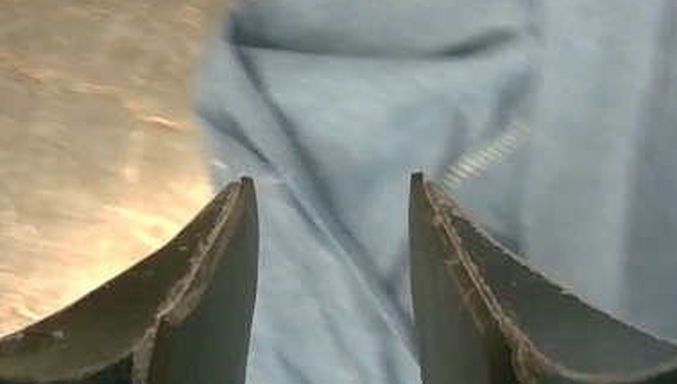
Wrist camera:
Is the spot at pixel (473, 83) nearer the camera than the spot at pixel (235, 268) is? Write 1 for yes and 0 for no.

0

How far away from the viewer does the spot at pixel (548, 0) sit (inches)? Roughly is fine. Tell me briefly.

The depth is 11 in.

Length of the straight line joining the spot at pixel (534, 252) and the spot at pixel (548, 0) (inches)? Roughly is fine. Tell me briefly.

About 4 in.

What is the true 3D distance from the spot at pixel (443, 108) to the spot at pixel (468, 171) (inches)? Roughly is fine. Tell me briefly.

1 in or so.

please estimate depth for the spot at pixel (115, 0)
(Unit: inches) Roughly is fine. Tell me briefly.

Somewhere near 12 in.

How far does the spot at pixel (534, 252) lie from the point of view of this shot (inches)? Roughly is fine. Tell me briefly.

11 in, roughly.

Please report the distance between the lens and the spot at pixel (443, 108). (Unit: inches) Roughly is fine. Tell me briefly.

Around 12 in.

